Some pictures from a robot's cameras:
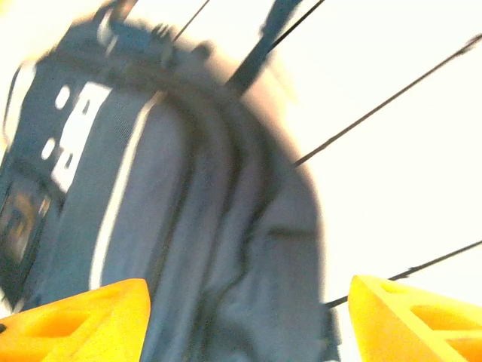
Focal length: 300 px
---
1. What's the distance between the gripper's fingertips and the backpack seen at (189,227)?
10.6 centimeters
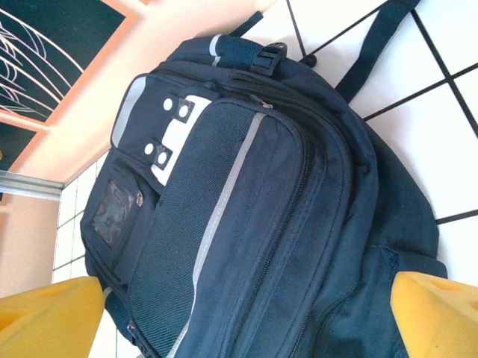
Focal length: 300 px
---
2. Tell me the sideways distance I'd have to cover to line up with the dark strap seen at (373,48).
11.7 centimeters right
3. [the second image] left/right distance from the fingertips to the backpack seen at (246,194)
0.4 centimeters right
